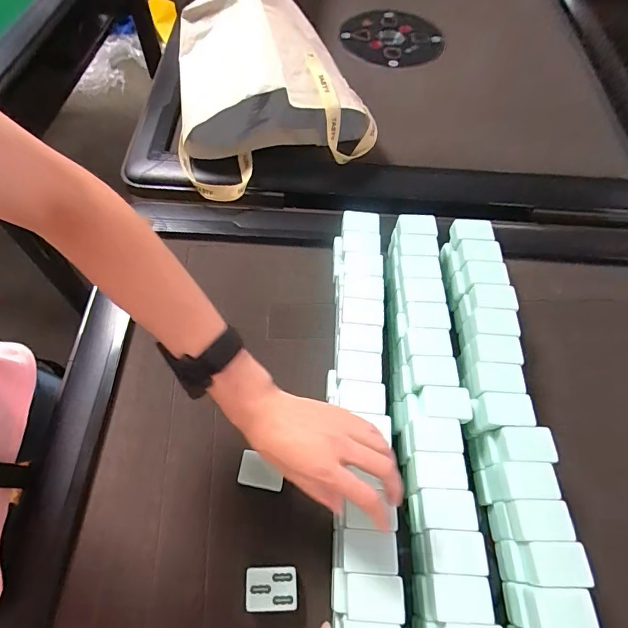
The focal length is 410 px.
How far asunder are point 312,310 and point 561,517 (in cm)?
35.4

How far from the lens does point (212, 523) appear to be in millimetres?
454

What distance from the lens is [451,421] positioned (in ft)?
1.50

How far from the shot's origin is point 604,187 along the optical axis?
28.53 inches

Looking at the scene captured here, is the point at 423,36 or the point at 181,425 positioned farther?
the point at 423,36

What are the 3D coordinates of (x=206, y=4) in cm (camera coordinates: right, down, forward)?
(-18.2, -51.2, 66.7)

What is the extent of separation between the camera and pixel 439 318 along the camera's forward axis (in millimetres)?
512

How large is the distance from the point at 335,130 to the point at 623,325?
19.69 inches

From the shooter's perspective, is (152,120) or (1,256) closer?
(152,120)

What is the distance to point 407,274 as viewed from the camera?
0.55 m

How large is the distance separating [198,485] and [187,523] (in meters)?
0.04

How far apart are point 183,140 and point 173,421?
0.46 m

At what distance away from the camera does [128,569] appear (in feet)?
1.39

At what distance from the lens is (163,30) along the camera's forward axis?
1845 millimetres

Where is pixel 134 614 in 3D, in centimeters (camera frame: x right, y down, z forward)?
(-18.3, 30.4, 40.4)

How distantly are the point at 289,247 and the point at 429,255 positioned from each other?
204 mm

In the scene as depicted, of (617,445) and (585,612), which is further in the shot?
(617,445)

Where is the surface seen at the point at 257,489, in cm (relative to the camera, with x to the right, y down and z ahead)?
(-6.7, 20.1, 47.0)

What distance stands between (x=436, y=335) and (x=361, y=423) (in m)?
0.18

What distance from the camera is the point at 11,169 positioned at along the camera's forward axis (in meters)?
0.24

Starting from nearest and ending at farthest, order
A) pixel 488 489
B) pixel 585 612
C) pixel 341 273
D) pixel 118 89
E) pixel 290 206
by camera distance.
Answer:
1. pixel 585 612
2. pixel 488 489
3. pixel 341 273
4. pixel 290 206
5. pixel 118 89

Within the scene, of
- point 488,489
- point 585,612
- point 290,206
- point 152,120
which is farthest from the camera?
point 152,120

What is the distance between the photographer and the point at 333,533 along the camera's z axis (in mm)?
450
